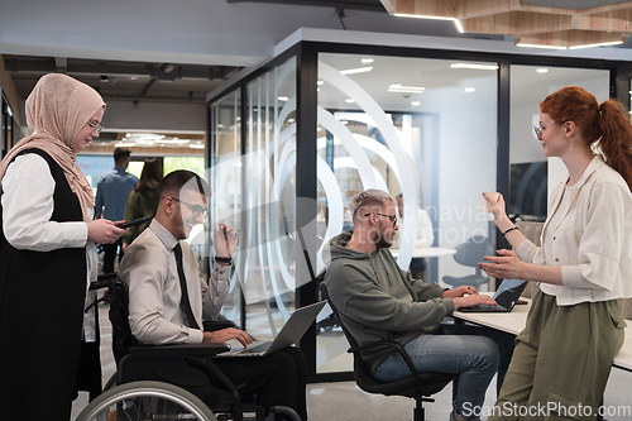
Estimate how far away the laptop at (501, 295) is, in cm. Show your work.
Edges: (458, 310), (528, 281)
Physical span ≈ 36.1 cm
Span in the image = √((528 - 458)² + (310 - 281)²) = 76 px
Focal length ≈ 600 px
Distance from the camera = focal length × physical span / span in the image = 600 × 36.1 / 76 = 285.0 cm
